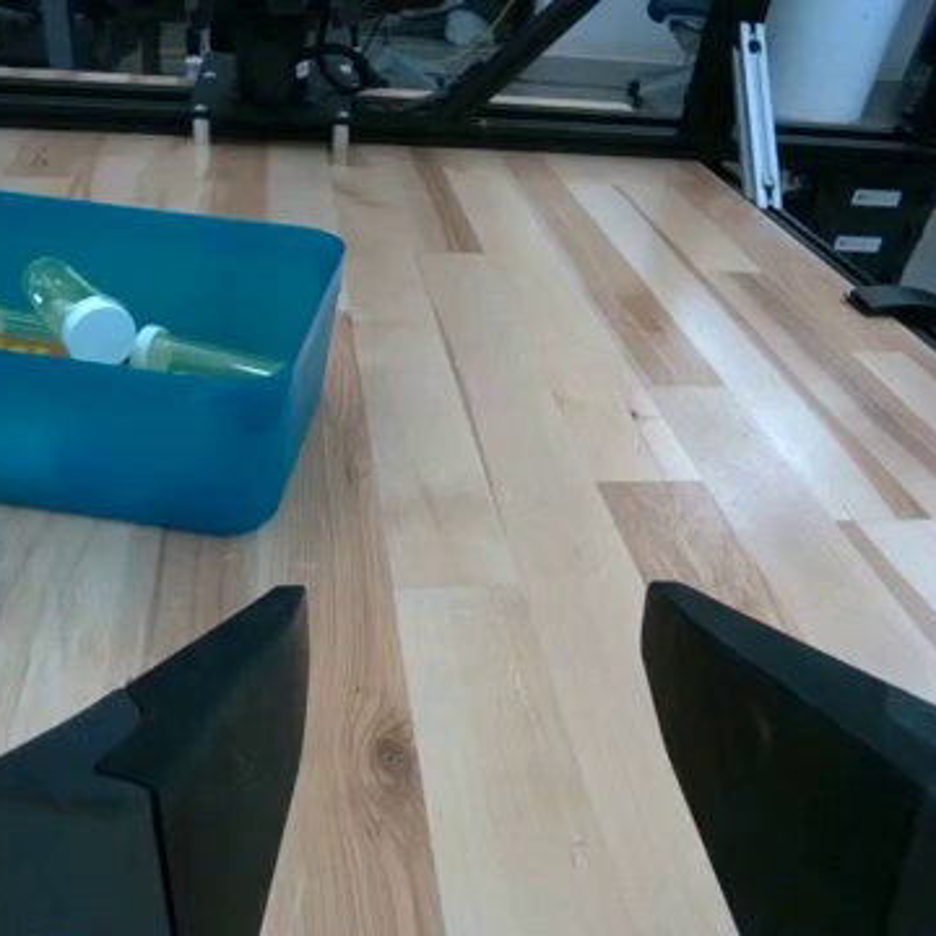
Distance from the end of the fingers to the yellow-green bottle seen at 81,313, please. 248 millimeters
